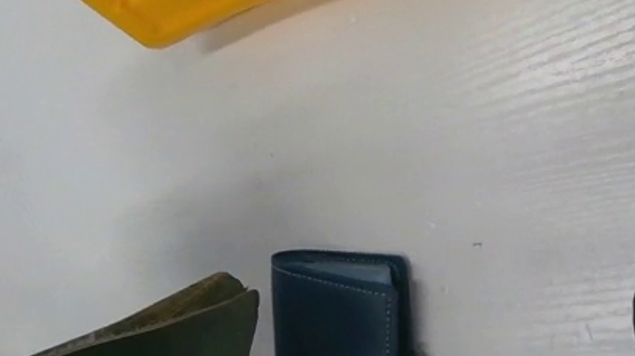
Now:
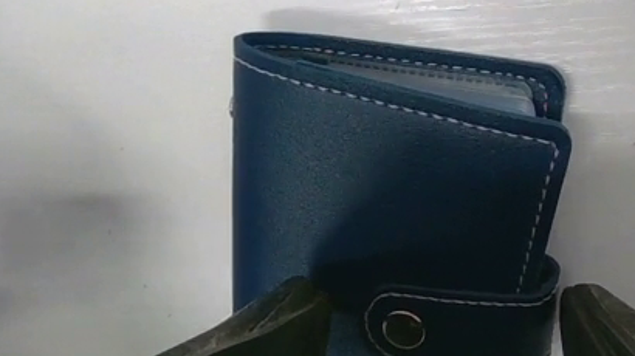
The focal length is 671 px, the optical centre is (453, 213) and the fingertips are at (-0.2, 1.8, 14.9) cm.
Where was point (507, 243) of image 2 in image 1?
[379, 343]
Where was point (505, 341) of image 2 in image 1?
out of view
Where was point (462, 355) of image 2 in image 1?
out of view
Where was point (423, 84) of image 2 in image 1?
[345, 269]
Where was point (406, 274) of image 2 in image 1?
out of view
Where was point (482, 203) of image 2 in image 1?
[361, 322]
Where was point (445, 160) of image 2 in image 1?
[348, 306]
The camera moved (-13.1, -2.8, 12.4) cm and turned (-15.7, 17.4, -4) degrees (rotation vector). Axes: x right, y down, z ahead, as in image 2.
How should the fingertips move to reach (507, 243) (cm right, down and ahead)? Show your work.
Same point in image 1: (379, 343)
Lens distortion: small
Without the rotation = (379, 343) rotated by (15.7, -17.4, 4) degrees = (157, 146)
Parallax in x = 157 − 507 = -350 px
Pixels from centre = 157 − 453 = -296 px
Depth = (focal length × move right − pixels from centre × move ahead) ÷ parallax = (671 × (-13.1) − (-296) × 12.4) ÷ (-350) = (-8790.1 − (-3670.4)) ÷ (-350) = -5119.7 ÷ (-350) = 14.6 cm
Right of the camera = (x − centre x) × depth ÷ focal length = (507 − 453) × 14.6 ÷ 671 = 1.2 cm
Down from the camera = (y − centre y) × depth ÷ focal length = (243 − 213) × 14.6 ÷ 671 = 0.7 cm
Offset = (right, down, depth) − fingertips = (1.2, 0.7, 14.6) − (-0.2, 1.8, 14.9) = (1.4, -1.1, -0.3) cm
If I closed now, would that point be between the fingertips? maybe
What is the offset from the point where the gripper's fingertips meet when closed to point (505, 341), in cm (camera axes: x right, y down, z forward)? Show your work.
Same point in image 1: out of view, so can't triangulate
Depth ≈ 14.6 cm
Right of the camera = (x − centre x) × depth ÷ focal length = (505 − 453) × 14.6 ÷ 671 = 1.1 cm
Down from the camera = (y − centre y) × depth ÷ focal length = (341 − 213) × 14.6 ÷ 671 = 2.8 cm
Offset = (right, down, depth) − fingertips = (1.1, 2.8, 14.6) − (-0.2, 1.8, 14.9) = (1.3, 1.0, -0.3) cm
If I closed now, would that point be between the fingertips? yes
